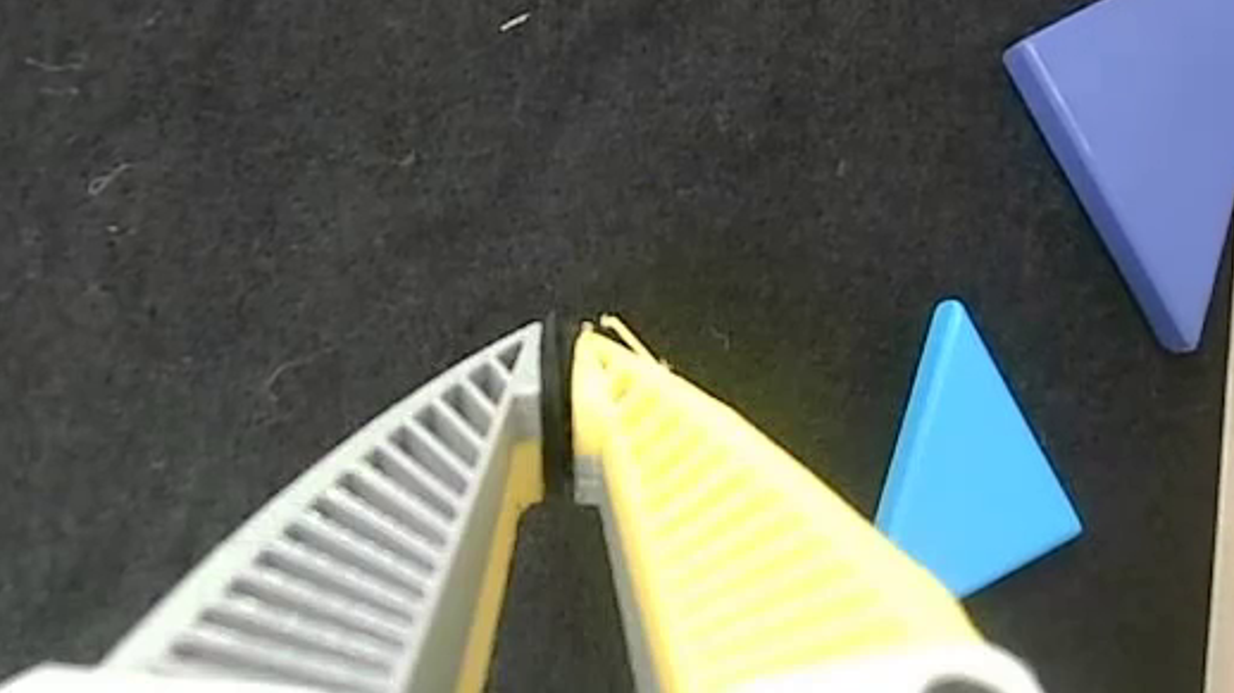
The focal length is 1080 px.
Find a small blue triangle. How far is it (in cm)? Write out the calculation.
Pixel: (970, 458)
Endpoints: (881, 489), (1022, 413)
Size in the image = √((1022 − 881)² + (489 − 413)²) = 160 px
Real size ≈ 2.1 cm
Distance from the camera = focal length × real size / size in the image = 1080 × 2.1 / 160 = 14.2 cm
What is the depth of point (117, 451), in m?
0.15
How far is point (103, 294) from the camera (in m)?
0.15
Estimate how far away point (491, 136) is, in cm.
15.6
